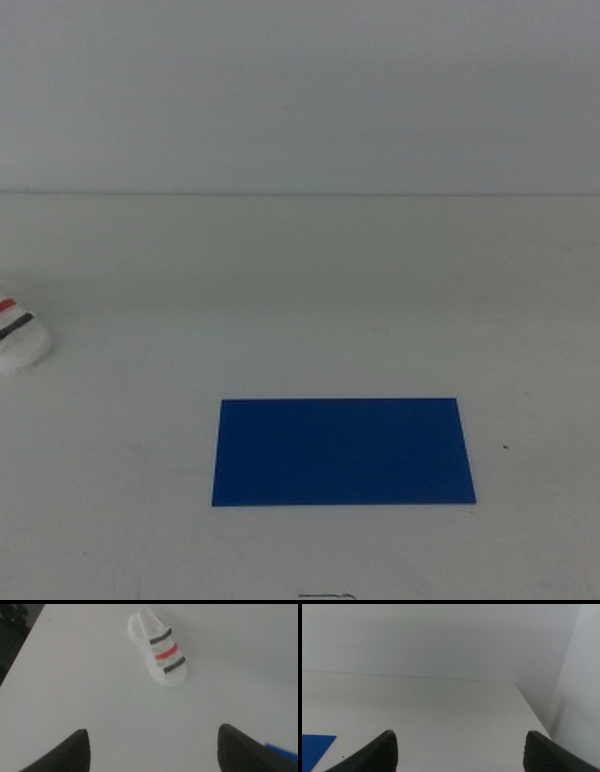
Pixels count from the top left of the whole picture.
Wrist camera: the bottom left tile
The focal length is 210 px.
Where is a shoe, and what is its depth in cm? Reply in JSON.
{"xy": [159, 648], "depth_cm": 30.9}
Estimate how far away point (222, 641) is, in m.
0.379
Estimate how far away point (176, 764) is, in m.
0.310
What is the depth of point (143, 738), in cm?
31.2
